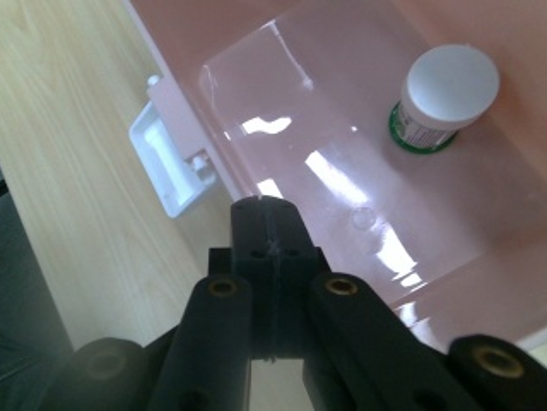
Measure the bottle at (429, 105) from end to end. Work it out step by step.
Real size ≈ 6.2 cm
Endpoints: (395, 140), (482, 53)
Size in pixels = √((482 - 395)² + (140 - 53)²) = 123 px
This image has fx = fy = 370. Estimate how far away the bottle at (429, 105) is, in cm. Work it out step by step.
Depth = focal length · real size / size in pixels = 370 · 6.2 / 123 = 18.7 cm
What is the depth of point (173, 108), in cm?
13.5
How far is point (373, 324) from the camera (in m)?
0.06
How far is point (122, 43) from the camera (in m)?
0.30
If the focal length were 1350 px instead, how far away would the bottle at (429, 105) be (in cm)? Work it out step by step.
Depth = focal length · real size / size in pixels = 1350 · 6.2 / 123 = 68.0 cm
